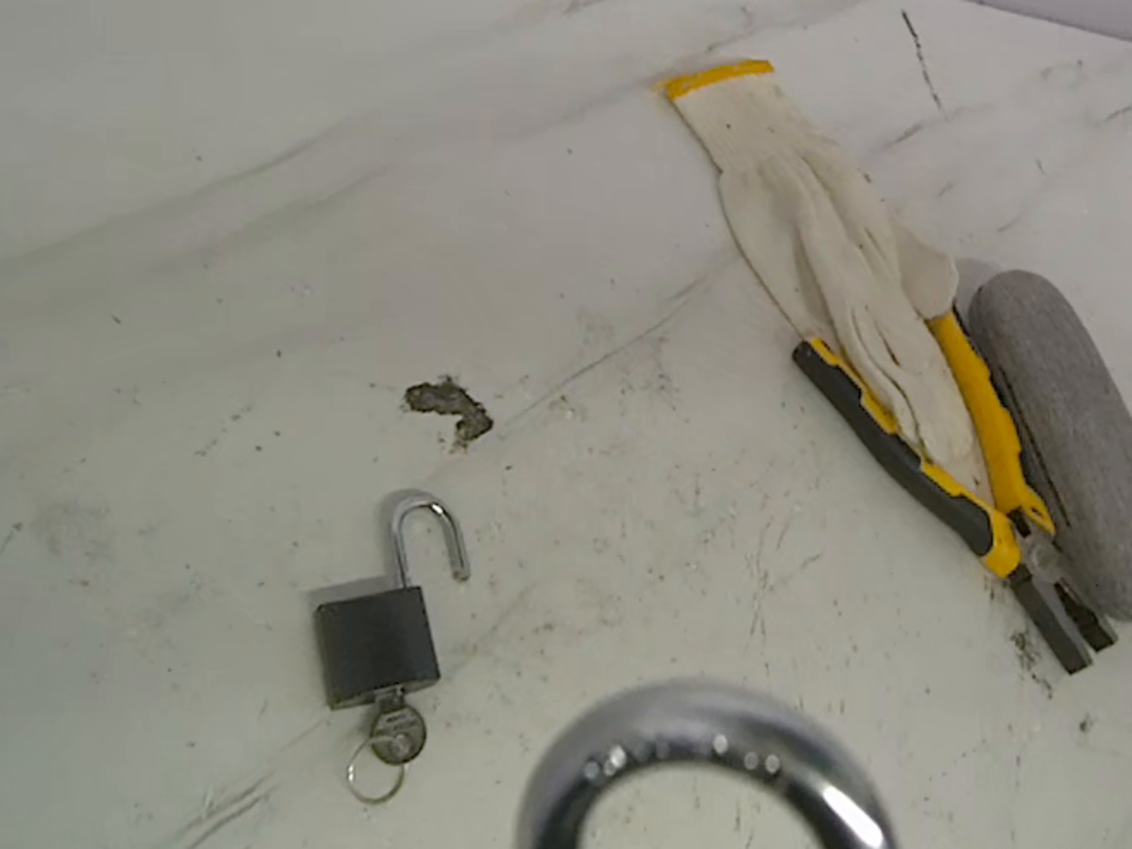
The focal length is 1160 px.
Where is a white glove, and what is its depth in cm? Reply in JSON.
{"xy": [851, 274], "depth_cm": 52.6}
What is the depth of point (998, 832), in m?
0.43
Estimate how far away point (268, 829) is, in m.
0.32
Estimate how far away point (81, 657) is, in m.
0.32
